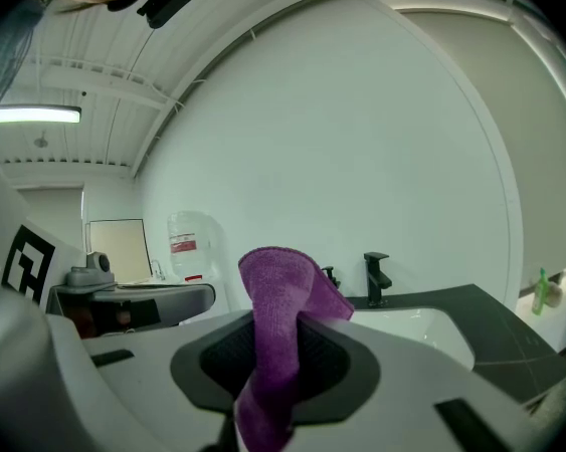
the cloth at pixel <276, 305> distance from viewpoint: 3.2 inches
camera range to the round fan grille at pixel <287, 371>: not visible
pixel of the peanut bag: not in the image
